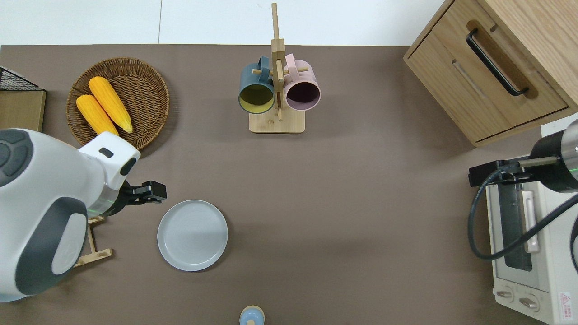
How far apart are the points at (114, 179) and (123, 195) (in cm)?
6.1
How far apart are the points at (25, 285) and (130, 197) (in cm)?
21.9
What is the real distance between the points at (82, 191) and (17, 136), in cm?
10.1
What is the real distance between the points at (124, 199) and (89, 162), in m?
0.114
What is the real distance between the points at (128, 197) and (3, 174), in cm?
23.0
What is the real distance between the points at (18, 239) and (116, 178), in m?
0.152
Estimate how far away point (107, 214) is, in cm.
50.4
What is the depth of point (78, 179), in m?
0.377
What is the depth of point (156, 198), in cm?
59.6
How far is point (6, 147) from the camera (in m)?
0.309
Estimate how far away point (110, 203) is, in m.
0.464
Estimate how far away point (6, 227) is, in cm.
30.9
